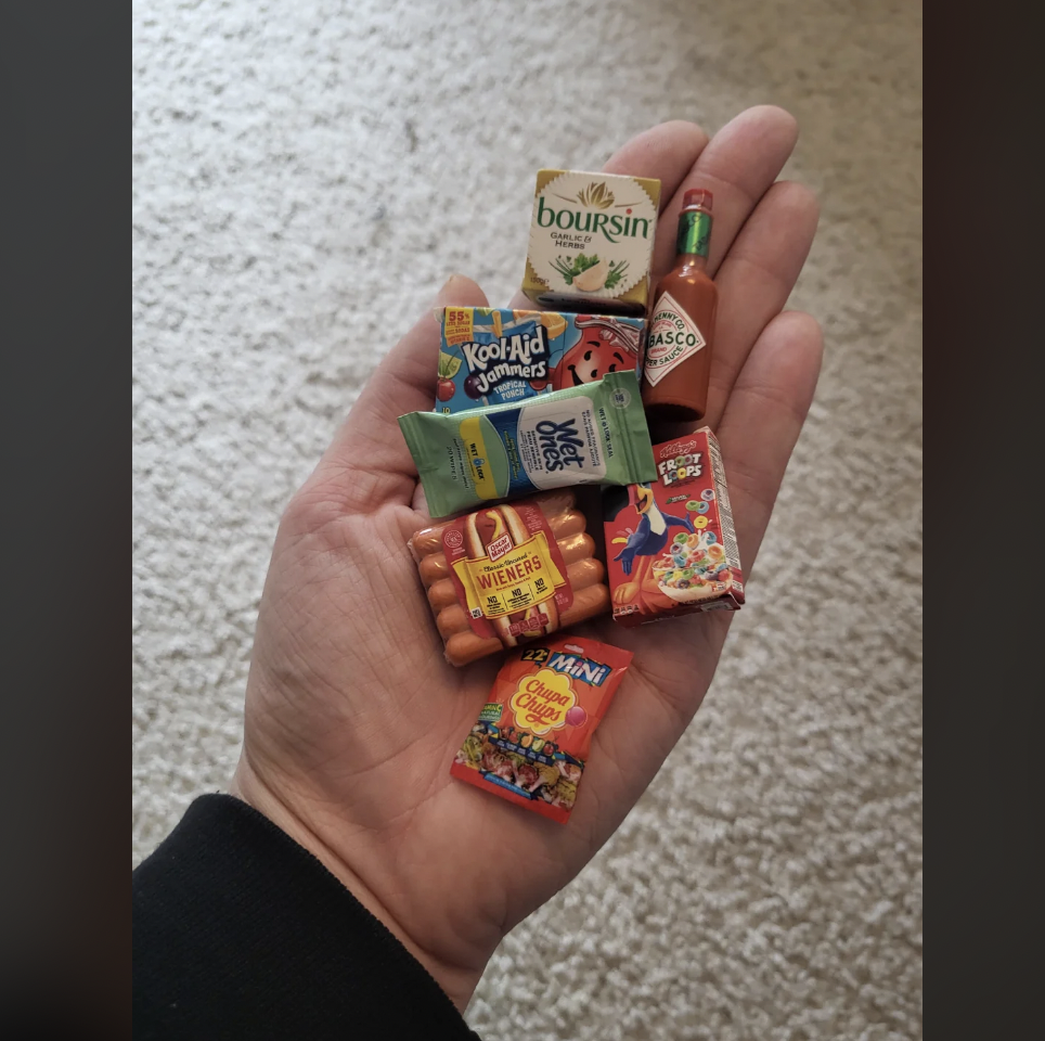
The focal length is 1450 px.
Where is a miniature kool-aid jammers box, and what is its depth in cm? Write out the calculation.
Location: (528, 352)
Opposite edges: (439, 363), (643, 339)
Apparent span = sqrt((643 - 439)**2 + (363 - 339)**2) = 205 px
Actual span ~ 4.2 cm
Depth = focal length * actual span / apparent span = 1450 * 4.2 / 205 = 29.7 cm
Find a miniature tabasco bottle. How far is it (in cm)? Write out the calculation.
Location: (683, 324)
Opposite edges: (670, 420), (698, 188)
Apparent span = sqrt((698 - 670)**2 + (420 - 188)**2) = 234 px
Actual span ~ 4.7 cm
Depth = focal length * actual span / apparent span = 1450 * 4.7 / 234 = 29.1 cm
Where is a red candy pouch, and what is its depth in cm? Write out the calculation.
Location: (541, 722)
Opposite edges: (498, 794), (593, 640)
Apparent span = sqrt((593 - 498)**2 + (794 - 640)**2) = 181 px
Actual span ~ 3.5 cm
Depth = focal length * actual span / apparent span = 1450 * 3.5 / 181 = 28.0 cm
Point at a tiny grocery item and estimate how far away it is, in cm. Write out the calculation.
Location: (531, 445)
Opposite edges: (416, 464), (646, 427)
Apparent span = sqrt((646 - 416)**2 + (464 - 427)**2) = 233 px
Actual span ~ 4.7 cm
Depth = focal length * actual span / apparent span = 1450 * 4.7 / 233 = 29.2 cm
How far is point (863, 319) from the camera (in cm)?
38.6
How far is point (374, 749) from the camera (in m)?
0.278
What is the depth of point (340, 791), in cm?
27.7
